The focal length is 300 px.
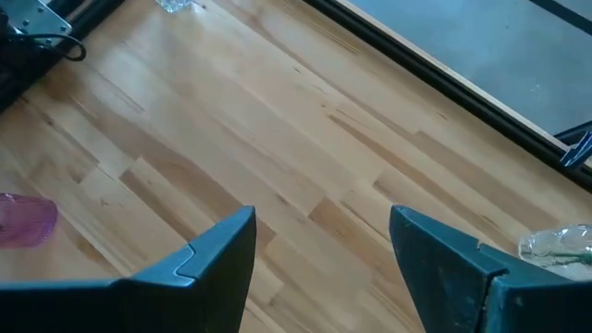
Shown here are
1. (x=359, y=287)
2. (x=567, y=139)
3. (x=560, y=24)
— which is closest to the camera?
(x=359, y=287)

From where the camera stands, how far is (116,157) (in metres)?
0.444

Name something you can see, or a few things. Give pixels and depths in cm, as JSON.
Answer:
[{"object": "pink vase", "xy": [26, 220], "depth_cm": 38.9}]

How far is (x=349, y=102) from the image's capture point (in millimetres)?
458

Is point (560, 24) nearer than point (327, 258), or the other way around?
point (327, 258)

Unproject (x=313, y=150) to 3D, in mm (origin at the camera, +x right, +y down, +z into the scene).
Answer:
(16, -24, 441)

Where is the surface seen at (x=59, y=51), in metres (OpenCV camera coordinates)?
(-0.385, -0.183, 0.472)

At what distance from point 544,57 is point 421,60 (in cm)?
138.3

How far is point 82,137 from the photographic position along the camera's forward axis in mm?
452

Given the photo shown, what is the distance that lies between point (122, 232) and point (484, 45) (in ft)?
5.371

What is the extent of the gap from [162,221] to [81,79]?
10.72 inches

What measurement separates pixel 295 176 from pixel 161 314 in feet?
1.276

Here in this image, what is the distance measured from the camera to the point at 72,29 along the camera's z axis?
0.481 metres

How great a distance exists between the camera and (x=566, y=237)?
35.8cm

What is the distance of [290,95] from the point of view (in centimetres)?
46.2

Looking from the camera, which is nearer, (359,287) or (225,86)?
(359,287)

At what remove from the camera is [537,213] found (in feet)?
1.359

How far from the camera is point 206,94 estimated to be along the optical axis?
1.527ft
